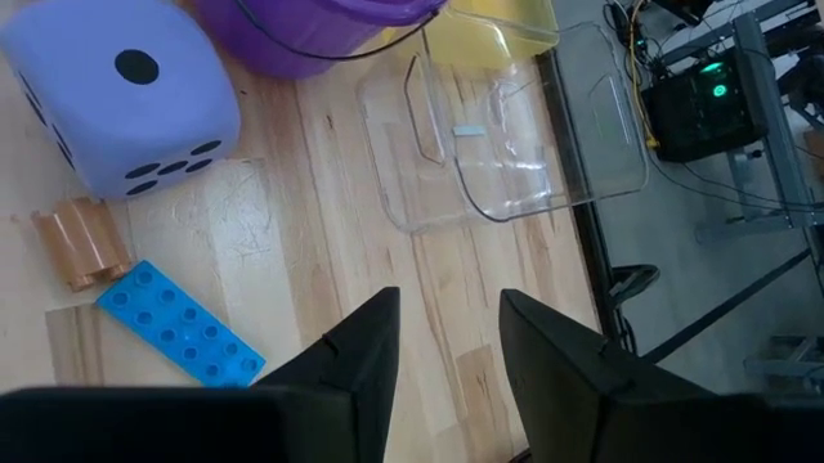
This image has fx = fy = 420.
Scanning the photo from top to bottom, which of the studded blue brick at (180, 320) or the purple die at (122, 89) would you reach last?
the studded blue brick
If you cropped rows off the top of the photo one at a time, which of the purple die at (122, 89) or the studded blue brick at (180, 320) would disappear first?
the purple die
